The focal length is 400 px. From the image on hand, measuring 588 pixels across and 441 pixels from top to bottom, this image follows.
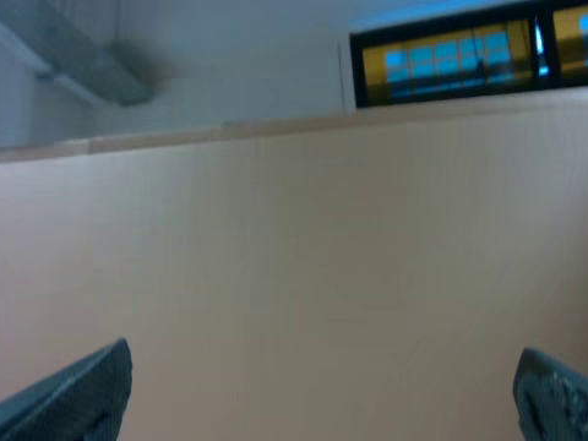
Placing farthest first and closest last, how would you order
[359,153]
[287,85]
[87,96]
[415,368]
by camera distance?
[87,96], [287,85], [359,153], [415,368]

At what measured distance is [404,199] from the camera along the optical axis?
19.95 inches

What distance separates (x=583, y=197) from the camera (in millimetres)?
462

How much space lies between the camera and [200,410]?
49.3 cm

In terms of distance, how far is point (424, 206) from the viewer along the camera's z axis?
0.500 meters

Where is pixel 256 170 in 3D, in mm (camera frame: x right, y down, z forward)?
(-50, -69, 556)

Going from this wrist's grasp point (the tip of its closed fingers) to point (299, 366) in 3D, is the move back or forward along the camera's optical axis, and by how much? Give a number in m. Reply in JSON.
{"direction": "forward", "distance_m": 0.389}

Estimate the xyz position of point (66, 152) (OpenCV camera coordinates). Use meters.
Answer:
(-0.345, -0.104, 0.630)

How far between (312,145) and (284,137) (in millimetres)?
42

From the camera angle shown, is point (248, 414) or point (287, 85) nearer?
point (248, 414)

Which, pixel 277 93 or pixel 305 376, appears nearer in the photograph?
pixel 305 376

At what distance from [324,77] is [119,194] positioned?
4.390 feet

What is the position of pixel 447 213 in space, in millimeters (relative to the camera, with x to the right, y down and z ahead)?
(196, -9, 492)

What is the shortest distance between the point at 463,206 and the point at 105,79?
180.1 centimetres

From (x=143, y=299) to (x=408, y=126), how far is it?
42.6 cm

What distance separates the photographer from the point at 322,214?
52.4 cm

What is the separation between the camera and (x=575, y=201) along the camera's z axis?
0.464 meters

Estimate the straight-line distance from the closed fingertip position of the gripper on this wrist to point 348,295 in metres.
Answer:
0.408

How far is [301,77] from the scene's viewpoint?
1754mm

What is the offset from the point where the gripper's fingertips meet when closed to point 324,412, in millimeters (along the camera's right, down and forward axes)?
(29, 189, 367)

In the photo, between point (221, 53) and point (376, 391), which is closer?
point (376, 391)

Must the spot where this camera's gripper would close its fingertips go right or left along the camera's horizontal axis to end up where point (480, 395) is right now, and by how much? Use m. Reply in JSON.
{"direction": "right", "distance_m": 0.203}

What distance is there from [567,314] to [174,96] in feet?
5.916

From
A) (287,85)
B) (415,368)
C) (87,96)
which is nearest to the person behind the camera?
(415,368)

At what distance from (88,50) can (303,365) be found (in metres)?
1.777

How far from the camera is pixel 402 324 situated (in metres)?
0.471

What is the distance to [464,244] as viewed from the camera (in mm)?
479
